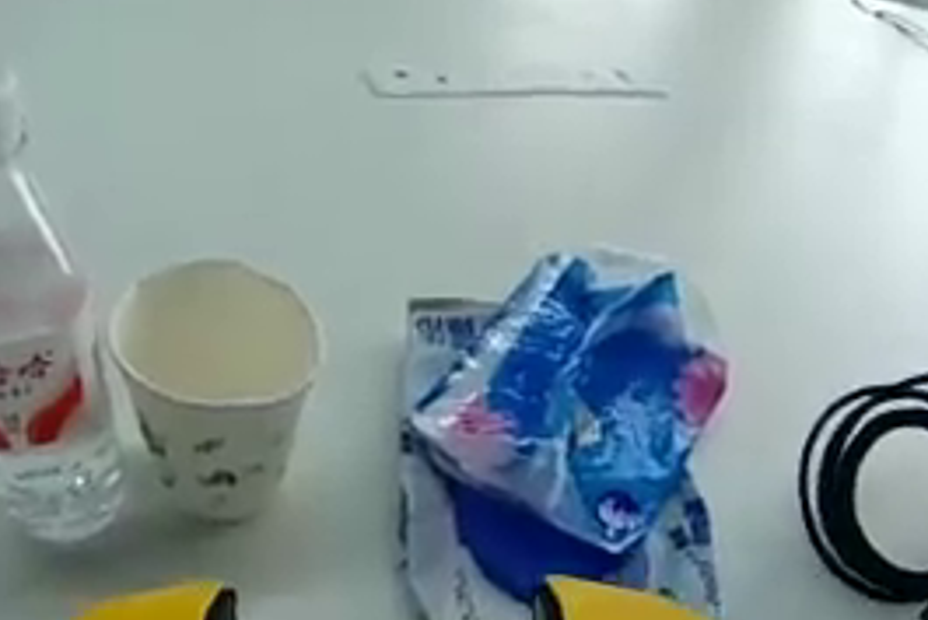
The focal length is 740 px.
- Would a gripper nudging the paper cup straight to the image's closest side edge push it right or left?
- Left.
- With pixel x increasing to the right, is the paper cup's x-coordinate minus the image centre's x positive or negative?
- Negative.
